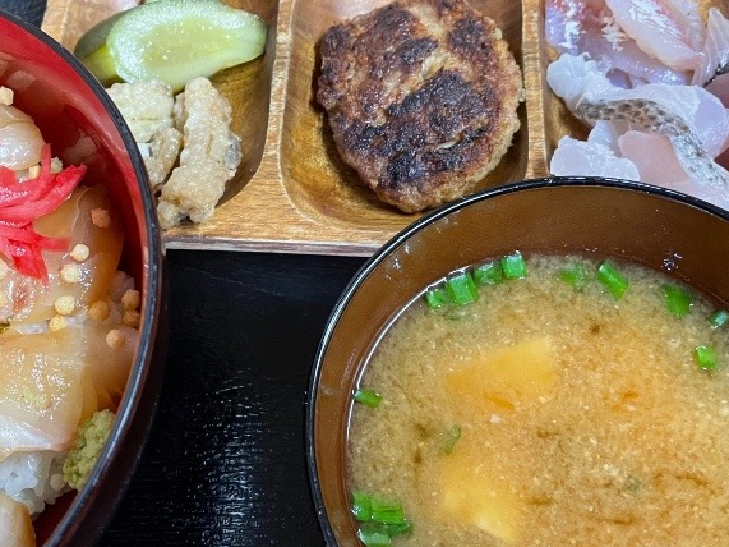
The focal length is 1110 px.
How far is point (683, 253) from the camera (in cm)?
25.3
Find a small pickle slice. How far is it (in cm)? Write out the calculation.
Pixel: (178, 41)
Edges: (84, 58), (267, 28)
Apparent span = √((267 - 84)² + (58 - 28)²) = 185 px
Actual span ≈ 5.5 cm
Distance = focal length · actual span / apparent span = 1110 · 5.5 / 185 = 33.0 cm
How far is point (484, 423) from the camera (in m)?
0.248
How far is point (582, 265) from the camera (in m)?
0.263
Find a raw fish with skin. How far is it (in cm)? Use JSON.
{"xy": [653, 118], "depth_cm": 30.4}
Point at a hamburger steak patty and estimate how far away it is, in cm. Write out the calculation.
Pixel: (419, 97)
Edges: (401, 0), (439, 202)
Apparent span = √((439 - 401)² + (202 - 0)²) = 206 px
Actual span ≈ 5.8 cm
Distance = focal length · actual span / apparent span = 1110 · 5.8 / 206 = 31.3 cm
